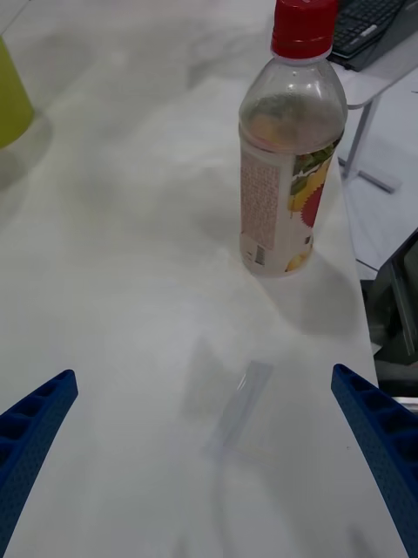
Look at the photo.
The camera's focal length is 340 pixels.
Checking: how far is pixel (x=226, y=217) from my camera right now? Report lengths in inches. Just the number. 14.5
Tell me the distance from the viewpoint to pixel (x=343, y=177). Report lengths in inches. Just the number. 57.0
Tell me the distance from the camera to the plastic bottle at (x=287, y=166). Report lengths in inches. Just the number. 8.3
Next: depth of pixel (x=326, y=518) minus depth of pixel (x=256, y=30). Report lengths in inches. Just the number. -14.2
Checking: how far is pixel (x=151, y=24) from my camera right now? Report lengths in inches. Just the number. 24.8
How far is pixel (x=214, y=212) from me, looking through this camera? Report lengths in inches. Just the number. 14.7
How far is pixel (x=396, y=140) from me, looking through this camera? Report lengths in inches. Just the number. 61.8
